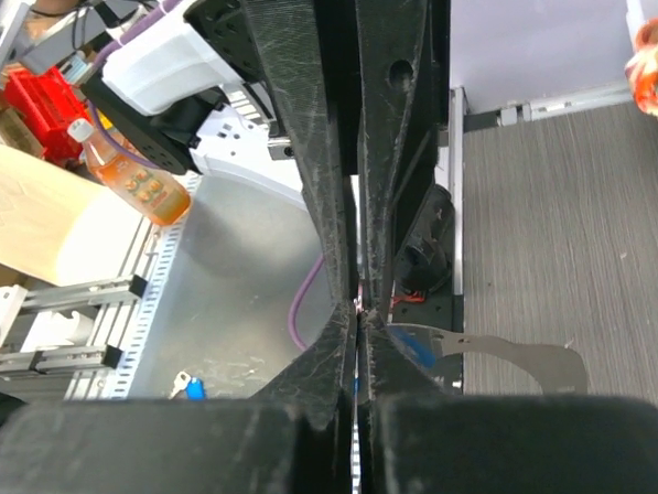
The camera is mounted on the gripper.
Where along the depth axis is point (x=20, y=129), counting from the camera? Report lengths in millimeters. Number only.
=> 2618
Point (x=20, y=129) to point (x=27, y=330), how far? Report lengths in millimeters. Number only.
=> 2196
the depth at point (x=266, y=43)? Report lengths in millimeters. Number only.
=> 149
